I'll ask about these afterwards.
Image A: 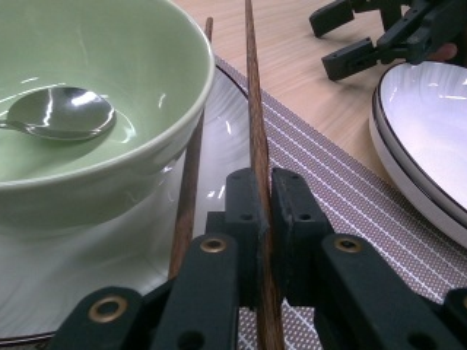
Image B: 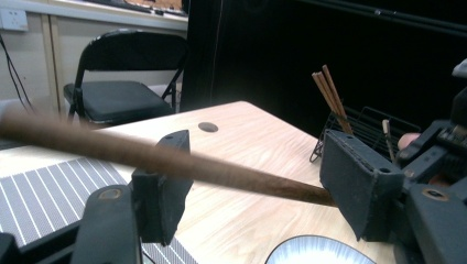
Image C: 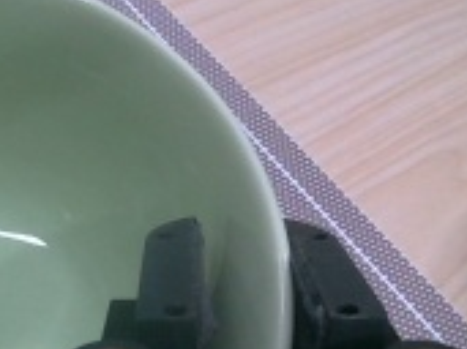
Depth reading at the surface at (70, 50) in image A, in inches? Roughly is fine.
6
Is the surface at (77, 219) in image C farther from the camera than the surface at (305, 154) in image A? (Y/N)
N
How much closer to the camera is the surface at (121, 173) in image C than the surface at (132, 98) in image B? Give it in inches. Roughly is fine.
39
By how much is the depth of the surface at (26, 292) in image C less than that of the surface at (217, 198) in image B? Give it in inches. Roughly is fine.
9
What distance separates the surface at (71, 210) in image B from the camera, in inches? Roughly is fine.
12
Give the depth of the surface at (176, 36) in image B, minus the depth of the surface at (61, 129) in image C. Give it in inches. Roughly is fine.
33
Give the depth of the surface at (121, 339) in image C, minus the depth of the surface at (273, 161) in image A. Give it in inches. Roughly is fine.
-5
